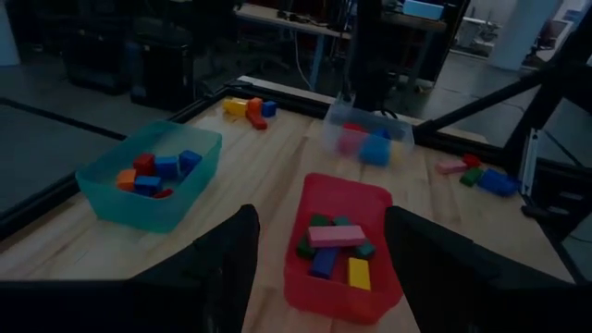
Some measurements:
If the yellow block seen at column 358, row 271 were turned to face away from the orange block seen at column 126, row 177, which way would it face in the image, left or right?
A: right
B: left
A
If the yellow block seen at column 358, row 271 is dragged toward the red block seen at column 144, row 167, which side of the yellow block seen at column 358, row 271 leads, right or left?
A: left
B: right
A
